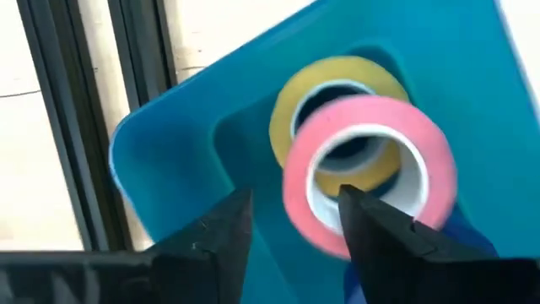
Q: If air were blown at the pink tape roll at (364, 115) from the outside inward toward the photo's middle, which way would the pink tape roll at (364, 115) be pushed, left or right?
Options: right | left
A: left
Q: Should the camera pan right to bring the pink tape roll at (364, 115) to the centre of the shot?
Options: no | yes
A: yes
